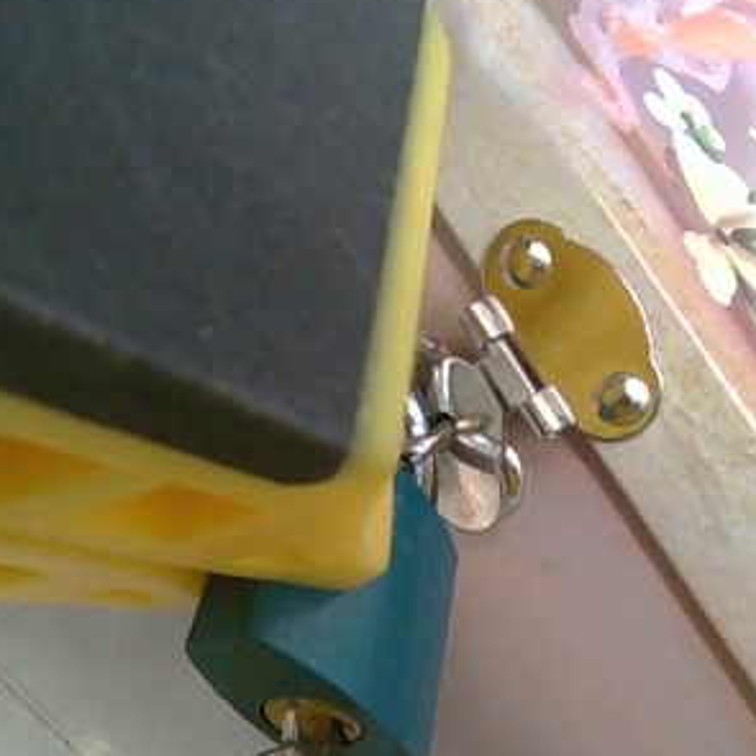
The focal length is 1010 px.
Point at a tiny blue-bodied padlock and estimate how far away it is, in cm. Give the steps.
Pixel: (357, 652)
Edges: (248, 719), (450, 607)
Span in the image = √((450 - 248)² + (719 - 607)²) = 231 px
Actual span ≈ 1.8 cm
Distance from the camera = focal length · actual span / span in the image = 1010 · 1.8 / 231 = 7.9 cm
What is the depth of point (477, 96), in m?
0.10
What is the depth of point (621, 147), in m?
0.11
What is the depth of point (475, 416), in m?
0.10
